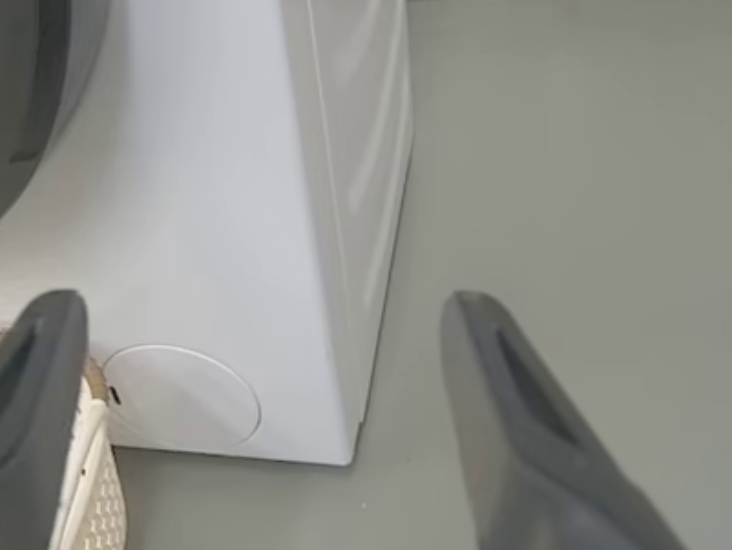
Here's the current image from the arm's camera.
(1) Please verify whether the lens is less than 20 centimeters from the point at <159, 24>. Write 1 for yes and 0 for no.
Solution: 0
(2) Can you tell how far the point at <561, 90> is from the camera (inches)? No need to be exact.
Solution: 39 inches
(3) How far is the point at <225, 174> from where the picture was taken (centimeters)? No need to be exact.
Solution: 45 centimeters
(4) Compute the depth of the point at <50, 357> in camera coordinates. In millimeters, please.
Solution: 89 millimeters
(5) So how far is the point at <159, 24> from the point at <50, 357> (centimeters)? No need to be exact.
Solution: 34 centimeters
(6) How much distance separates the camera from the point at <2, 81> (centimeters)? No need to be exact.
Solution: 37 centimeters
